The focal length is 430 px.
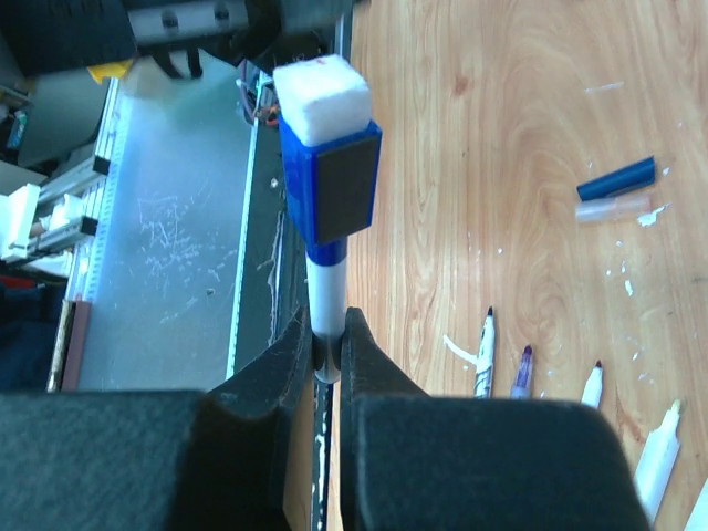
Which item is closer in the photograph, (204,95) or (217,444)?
(217,444)

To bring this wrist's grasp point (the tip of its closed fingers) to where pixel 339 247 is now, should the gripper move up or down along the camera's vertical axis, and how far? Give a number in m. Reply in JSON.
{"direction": "up", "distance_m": 0.023}

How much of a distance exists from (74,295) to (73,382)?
0.15 m

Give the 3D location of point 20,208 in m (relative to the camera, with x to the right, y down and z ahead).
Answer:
(-0.665, -0.109, 0.857)

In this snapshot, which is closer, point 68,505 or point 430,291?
point 68,505

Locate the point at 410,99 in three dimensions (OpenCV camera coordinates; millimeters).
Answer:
(52, -142, 373)

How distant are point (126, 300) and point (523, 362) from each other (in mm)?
527

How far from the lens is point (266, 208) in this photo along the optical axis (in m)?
0.45

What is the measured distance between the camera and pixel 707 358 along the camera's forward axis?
215 mm

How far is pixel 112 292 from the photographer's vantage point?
61.9cm

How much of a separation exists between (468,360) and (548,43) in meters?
0.23

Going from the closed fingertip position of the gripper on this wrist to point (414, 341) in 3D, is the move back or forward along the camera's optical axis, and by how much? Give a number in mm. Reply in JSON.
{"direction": "forward", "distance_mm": 167}

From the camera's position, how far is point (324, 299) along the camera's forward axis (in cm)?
9.9

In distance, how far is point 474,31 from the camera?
1.144 feet

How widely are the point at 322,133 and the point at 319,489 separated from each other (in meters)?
0.33

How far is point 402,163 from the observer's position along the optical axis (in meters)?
0.36

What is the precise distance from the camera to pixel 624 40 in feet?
0.91

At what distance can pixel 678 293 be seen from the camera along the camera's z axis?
0.748ft

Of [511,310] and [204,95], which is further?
[204,95]

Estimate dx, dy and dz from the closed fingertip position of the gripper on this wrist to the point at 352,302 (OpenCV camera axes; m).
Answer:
(0.008, 0.014, 0.209)

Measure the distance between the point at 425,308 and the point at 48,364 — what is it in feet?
2.90

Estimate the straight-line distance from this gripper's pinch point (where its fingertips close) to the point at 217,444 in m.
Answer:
0.11

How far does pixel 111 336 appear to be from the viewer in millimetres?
589

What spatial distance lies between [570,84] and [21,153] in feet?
4.82

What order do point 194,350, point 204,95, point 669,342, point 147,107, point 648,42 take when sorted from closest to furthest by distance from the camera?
point 669,342
point 648,42
point 194,350
point 204,95
point 147,107

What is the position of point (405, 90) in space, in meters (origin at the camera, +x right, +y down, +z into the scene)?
(0.048, -0.152, 0.379)

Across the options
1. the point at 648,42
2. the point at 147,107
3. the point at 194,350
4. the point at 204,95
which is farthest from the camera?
the point at 147,107
